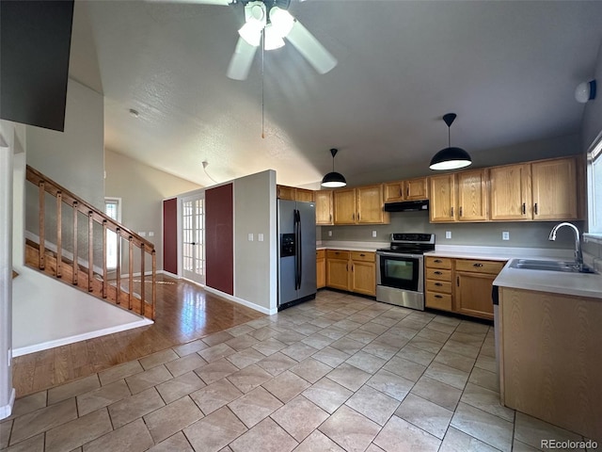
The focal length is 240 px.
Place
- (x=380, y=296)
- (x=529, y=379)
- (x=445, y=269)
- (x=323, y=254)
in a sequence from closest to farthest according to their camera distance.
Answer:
(x=529, y=379), (x=445, y=269), (x=380, y=296), (x=323, y=254)

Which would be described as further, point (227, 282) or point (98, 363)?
point (227, 282)

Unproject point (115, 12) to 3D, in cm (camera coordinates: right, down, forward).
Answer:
(-175, -201, 230)

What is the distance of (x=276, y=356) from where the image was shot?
249 cm

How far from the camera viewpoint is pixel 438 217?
3.92m

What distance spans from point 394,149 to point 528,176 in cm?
175

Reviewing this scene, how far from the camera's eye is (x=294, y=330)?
313 centimetres

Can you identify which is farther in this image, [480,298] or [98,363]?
[480,298]

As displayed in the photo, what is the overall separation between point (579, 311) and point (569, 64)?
6.77 feet

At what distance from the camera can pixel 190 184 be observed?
25.9 ft

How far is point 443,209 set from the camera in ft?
12.7

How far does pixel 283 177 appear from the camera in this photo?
19.7 ft

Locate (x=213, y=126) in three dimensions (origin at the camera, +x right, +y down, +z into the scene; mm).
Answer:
(-1478, -1686, 4148)

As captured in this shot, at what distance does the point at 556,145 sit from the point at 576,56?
1.69 m

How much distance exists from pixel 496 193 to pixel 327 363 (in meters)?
3.22

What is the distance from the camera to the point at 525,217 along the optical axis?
321 cm

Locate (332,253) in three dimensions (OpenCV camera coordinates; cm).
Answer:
(65, 58, 507)

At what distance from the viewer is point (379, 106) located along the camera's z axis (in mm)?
2969

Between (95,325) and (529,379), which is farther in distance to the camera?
(95,325)

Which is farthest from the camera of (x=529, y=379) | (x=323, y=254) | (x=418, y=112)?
(x=323, y=254)

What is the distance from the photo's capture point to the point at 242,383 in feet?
6.73

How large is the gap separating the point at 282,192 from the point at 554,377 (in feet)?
11.5

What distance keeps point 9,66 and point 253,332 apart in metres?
2.93
